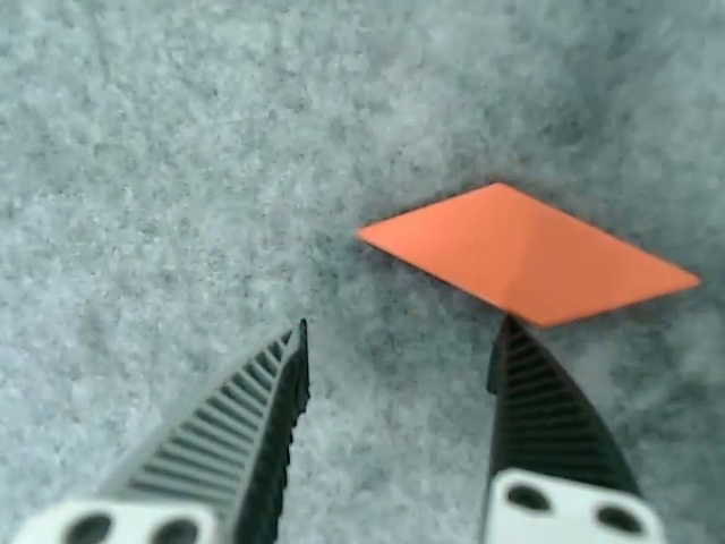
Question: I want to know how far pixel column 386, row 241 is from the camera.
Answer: About 12.1 cm.

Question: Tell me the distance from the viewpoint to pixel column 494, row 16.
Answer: About 11.7 cm.

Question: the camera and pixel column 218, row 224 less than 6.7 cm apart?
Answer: No.

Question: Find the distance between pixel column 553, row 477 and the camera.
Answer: About 8.0 cm.

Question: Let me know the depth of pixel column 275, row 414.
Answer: About 9.6 cm.

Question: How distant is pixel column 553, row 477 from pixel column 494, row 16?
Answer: About 9.7 cm.

